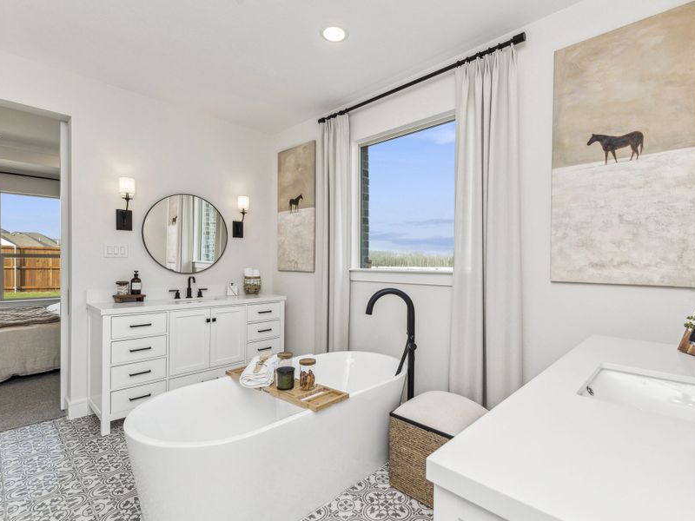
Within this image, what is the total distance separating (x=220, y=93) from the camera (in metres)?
3.16

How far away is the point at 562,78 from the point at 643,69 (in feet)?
1.20

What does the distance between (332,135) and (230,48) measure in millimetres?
1077

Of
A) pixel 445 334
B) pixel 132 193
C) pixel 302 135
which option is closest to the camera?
pixel 445 334

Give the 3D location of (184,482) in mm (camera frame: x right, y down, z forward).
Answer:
(-595, 818, 1404)

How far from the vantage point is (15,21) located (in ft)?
7.53

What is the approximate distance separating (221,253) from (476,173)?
260cm

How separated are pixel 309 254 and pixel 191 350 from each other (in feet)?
4.30

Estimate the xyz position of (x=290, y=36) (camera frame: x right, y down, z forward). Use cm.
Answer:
(-35, -139, 233)

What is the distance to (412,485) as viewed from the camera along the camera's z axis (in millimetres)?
1834

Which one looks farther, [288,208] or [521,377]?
[288,208]

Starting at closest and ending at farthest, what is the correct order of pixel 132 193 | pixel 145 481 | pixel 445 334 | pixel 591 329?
1. pixel 145 481
2. pixel 591 329
3. pixel 445 334
4. pixel 132 193

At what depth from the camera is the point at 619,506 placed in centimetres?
50

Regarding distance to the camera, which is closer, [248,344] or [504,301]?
[504,301]

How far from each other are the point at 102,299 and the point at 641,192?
12.1 feet

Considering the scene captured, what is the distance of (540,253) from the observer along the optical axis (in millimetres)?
2056

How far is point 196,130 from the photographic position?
3600 mm

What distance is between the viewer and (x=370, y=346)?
3.04 metres

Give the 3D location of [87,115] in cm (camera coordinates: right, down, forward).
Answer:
(-201, -112, 300)

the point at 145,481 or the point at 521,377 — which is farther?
the point at 521,377

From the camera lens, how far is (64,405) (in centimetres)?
301

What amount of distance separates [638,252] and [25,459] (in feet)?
11.7

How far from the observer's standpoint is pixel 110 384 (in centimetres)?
264
